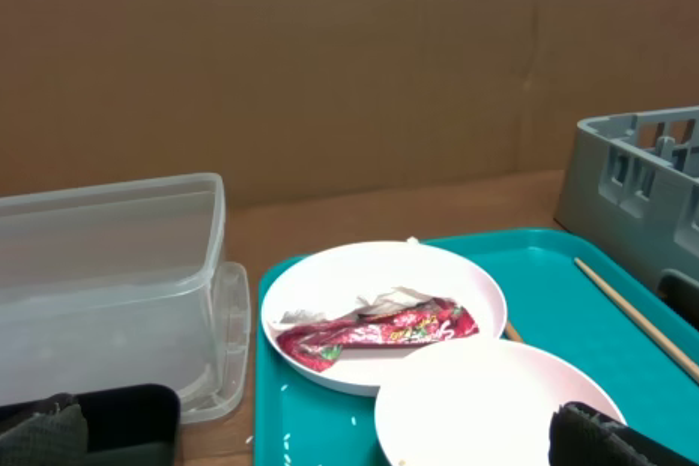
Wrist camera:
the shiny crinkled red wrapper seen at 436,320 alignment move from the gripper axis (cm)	8.2 to the right and 12.6 down
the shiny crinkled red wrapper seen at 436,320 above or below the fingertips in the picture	above
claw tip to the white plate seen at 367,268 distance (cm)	35.1
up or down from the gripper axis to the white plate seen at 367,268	down
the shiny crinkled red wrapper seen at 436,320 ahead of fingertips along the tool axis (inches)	8.7
